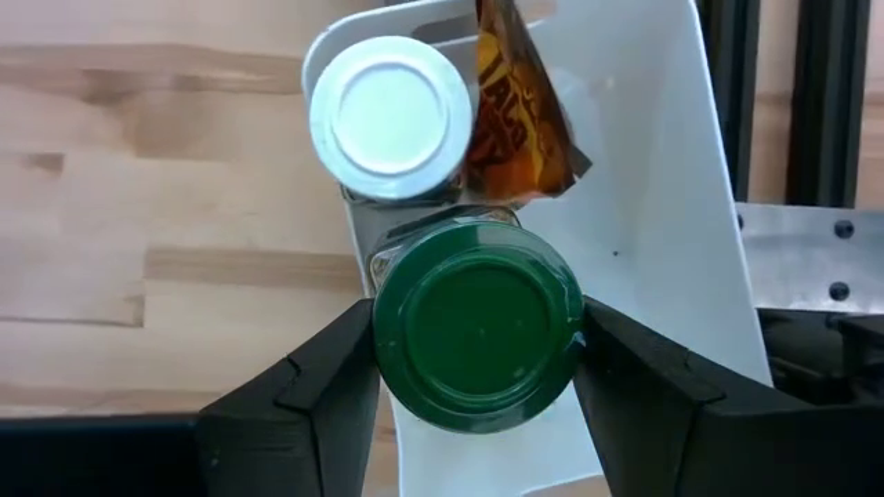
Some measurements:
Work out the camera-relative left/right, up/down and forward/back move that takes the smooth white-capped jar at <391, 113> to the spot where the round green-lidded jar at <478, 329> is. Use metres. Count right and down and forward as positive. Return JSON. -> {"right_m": 0.021, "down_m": 0.052, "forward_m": -0.031}
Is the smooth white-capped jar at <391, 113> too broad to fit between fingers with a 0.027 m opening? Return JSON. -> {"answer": true}
